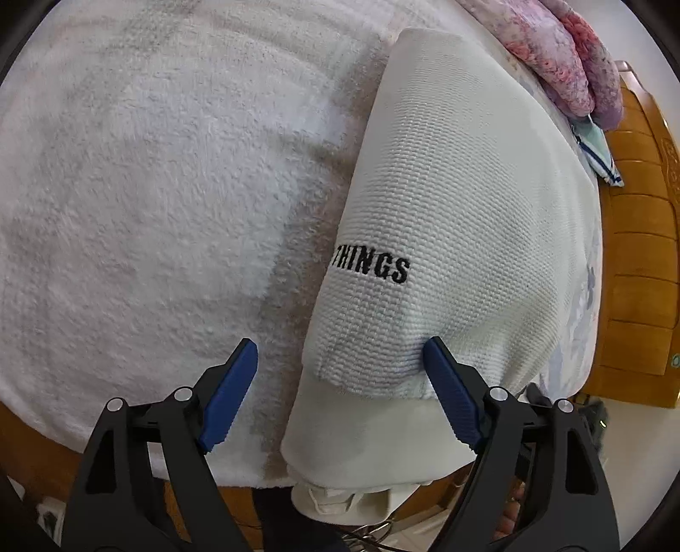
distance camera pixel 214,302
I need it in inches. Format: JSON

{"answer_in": 6.3}

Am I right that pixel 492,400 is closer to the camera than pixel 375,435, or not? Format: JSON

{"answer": true}

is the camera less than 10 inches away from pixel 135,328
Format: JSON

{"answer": true}

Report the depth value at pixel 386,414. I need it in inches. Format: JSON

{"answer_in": 5.3}

